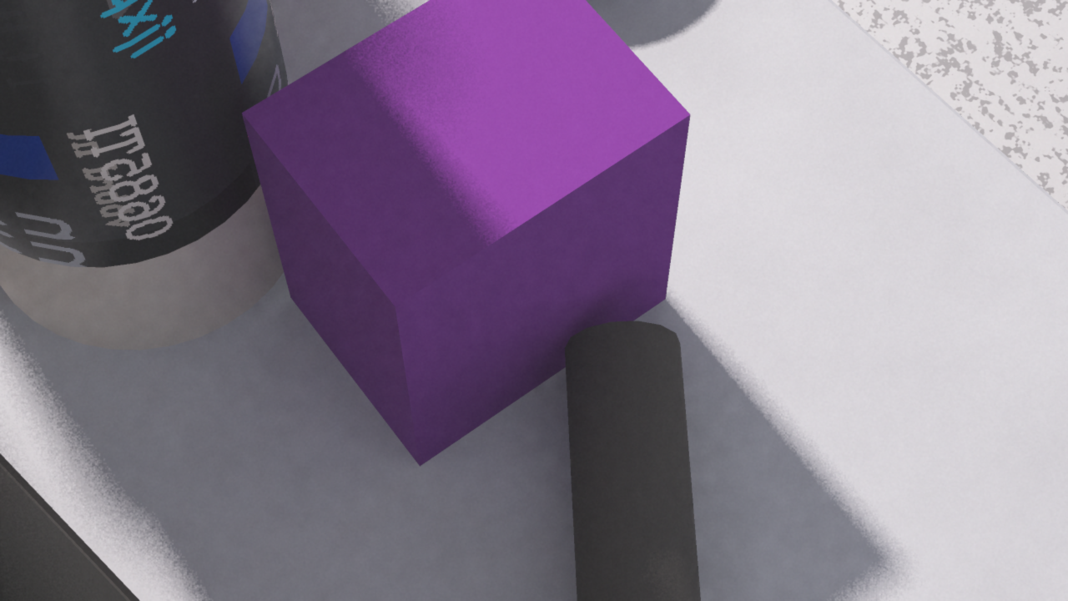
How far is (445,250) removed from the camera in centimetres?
34.1

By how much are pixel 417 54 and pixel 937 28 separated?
1006 millimetres

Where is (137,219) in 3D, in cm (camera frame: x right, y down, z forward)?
(-7.8, -1.6, 36.8)

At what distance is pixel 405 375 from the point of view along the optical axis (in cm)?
36.3

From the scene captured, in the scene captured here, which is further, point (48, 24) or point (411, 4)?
point (411, 4)

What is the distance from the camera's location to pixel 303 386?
414 millimetres

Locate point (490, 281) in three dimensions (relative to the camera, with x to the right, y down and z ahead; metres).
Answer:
(-0.008, -0.004, 0.354)

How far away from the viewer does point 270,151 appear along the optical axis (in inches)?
13.84

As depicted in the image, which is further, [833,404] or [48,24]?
[833,404]

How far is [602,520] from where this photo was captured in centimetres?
37.5

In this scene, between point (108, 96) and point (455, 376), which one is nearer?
point (108, 96)

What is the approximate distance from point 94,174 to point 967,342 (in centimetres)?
19.4

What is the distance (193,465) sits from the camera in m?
0.41

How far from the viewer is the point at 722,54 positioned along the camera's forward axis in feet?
1.49

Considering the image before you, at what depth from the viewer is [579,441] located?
387 mm

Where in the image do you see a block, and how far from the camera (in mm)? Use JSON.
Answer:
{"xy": [471, 202], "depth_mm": 345}

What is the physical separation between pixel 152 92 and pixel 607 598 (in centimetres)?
13.1

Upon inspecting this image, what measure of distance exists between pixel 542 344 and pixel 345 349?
43 millimetres
